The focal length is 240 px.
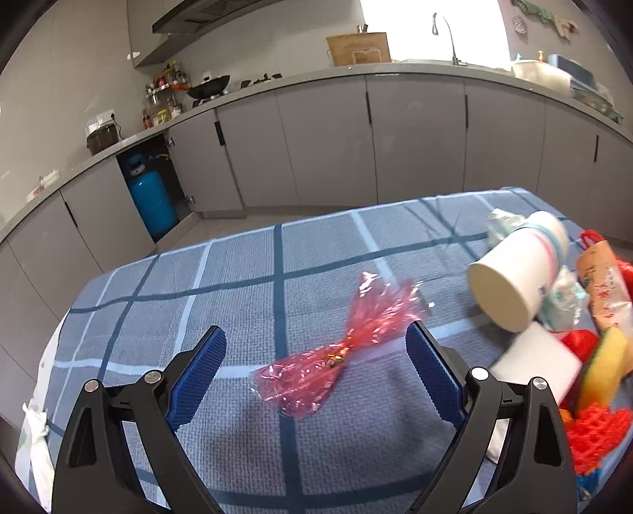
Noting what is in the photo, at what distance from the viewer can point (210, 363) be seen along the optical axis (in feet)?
0.306

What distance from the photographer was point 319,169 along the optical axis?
1165mm

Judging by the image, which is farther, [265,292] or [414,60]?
[414,60]

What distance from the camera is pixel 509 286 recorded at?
0.387 feet

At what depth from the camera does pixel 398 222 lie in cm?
29.2

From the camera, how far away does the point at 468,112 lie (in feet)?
2.422

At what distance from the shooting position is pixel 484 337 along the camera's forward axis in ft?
0.502

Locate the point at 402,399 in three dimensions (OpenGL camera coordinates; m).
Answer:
(0.059, -0.093, -0.136)

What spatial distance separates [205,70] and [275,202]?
54.63 inches

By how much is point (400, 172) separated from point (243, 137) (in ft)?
2.735

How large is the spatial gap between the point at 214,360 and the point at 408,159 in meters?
1.125

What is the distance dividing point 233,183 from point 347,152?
71.4 centimetres

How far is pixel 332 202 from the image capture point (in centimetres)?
127.1

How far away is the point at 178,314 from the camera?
0.770 feet

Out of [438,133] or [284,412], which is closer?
[284,412]

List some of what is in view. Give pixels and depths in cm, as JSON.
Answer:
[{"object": "table", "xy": [158, 316], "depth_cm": 23.5}, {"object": "pink cellophane wrapper", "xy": [342, 351], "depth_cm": 15.0}]

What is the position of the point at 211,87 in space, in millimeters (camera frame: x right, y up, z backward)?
(-659, 1111, -1190)

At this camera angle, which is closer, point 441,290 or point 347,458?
point 347,458
